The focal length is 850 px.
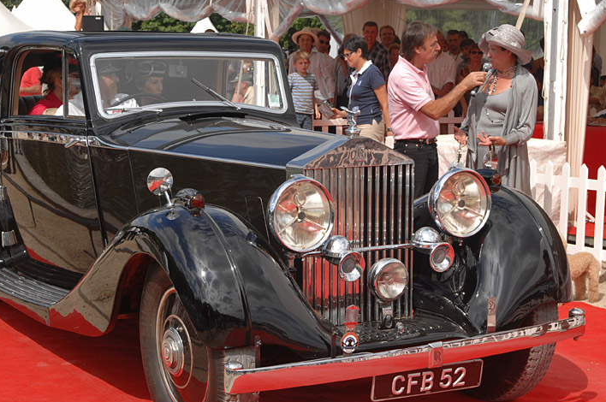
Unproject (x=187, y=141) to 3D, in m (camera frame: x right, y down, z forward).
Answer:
(-0.56, -0.29, 4.14)

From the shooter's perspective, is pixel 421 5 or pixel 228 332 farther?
pixel 421 5

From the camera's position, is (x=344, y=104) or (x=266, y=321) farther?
(x=344, y=104)

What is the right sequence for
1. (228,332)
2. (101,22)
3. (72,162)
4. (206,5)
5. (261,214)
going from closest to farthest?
(228,332) → (261,214) → (72,162) → (101,22) → (206,5)

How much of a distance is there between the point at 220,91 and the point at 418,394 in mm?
2186

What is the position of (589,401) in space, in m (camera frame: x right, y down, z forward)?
(1.38, 0.97, 4.09)

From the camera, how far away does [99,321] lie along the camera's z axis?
3.83m

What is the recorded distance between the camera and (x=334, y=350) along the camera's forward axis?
129 inches

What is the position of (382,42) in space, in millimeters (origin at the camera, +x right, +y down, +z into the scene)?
(1100, -2206, 11772)

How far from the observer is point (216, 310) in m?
3.14

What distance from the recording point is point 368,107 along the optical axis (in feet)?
26.2

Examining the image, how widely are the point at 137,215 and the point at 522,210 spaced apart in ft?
6.25

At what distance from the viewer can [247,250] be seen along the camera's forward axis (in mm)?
3310

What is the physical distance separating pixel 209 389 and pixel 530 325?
4.70ft

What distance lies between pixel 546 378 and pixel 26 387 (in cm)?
266

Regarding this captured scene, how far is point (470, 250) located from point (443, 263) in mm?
258

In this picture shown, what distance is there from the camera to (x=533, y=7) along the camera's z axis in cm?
747

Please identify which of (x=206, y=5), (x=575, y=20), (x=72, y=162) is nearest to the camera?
(x=72, y=162)

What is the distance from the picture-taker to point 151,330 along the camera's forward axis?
3633 millimetres

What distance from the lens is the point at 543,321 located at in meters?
3.89

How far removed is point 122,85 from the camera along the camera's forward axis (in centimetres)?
462

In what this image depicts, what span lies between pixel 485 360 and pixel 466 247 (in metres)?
0.62

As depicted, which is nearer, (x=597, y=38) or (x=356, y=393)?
(x=356, y=393)
